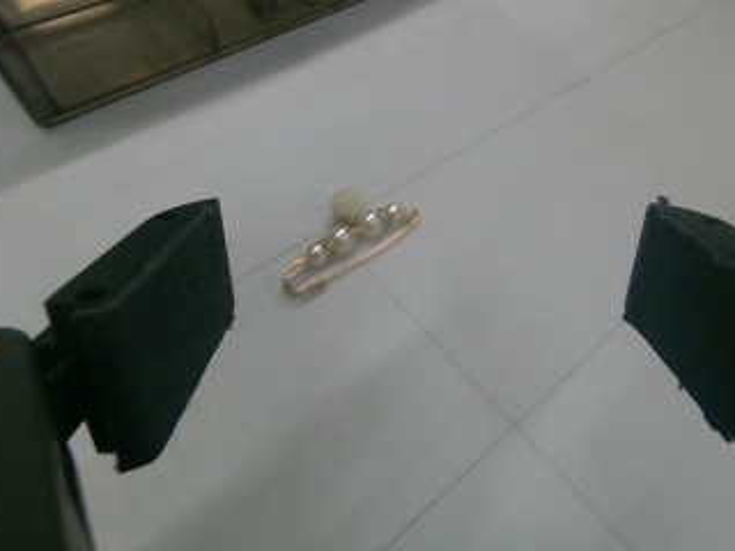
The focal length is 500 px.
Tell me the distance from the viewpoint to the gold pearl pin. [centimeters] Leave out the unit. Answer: 17.9
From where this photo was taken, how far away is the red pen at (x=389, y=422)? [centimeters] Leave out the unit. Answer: Not in view
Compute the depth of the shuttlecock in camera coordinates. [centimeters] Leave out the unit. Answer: Not visible
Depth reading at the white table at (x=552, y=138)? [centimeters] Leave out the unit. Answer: 21.7
